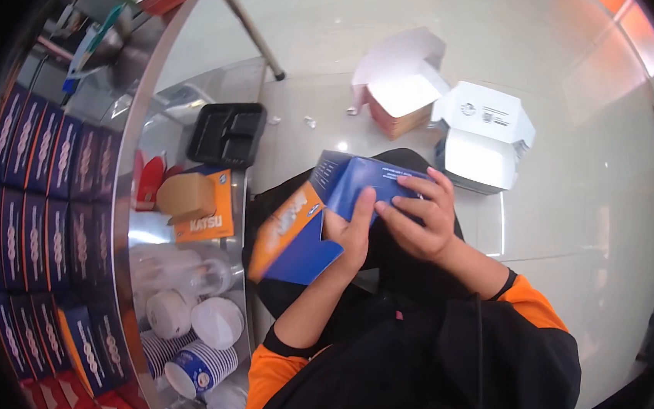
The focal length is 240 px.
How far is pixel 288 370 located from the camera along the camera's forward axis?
0.280m

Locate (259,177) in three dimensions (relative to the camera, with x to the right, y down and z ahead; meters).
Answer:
(-0.210, -0.086, 0.717)

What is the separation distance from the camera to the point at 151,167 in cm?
56.9

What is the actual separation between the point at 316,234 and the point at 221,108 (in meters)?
0.543

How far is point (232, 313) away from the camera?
50.4 cm

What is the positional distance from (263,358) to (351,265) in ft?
0.716

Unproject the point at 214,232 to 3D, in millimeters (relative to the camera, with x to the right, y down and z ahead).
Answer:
(-294, 69, 569)

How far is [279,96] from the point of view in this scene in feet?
2.421

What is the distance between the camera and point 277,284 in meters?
0.510

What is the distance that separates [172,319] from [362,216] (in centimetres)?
53.9

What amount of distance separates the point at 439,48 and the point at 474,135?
243 mm

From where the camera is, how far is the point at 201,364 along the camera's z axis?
1.350 ft

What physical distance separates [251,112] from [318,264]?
1.618 feet

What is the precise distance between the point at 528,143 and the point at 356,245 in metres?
0.567

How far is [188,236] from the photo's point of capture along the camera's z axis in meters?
0.591

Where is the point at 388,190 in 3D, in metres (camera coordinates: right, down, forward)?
(0.068, -0.015, 0.256)

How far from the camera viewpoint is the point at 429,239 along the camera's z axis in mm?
226

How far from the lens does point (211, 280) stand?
21.65 inches
